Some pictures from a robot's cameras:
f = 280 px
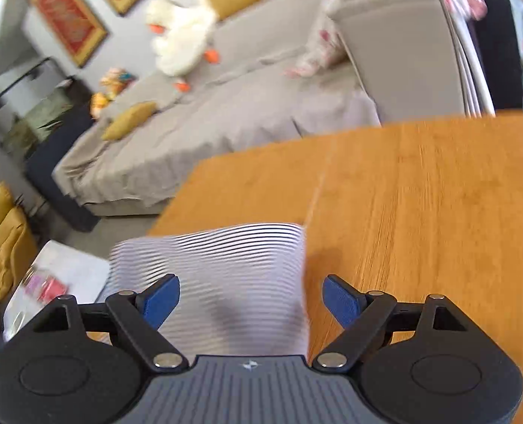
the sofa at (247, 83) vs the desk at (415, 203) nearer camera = desk
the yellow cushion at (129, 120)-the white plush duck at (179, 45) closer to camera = white plush duck
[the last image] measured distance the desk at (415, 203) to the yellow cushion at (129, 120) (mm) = 1770
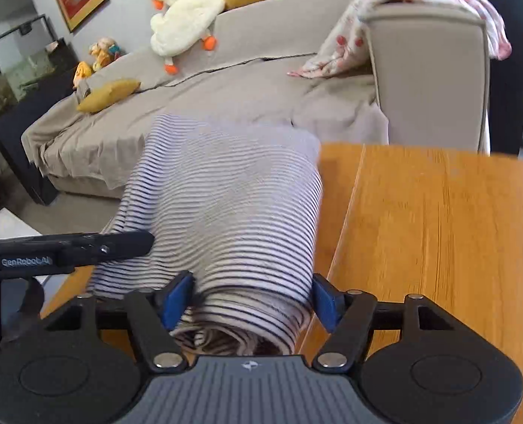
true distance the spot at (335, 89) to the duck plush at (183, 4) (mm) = 1161
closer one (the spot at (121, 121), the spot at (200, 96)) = spot at (200, 96)
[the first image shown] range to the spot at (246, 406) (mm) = 44
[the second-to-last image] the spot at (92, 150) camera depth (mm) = 1965
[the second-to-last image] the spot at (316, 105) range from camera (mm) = 633
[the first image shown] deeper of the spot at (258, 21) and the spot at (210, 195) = spot at (258, 21)
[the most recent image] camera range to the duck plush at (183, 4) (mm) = 1159
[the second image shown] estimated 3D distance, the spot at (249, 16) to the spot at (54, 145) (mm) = 1563
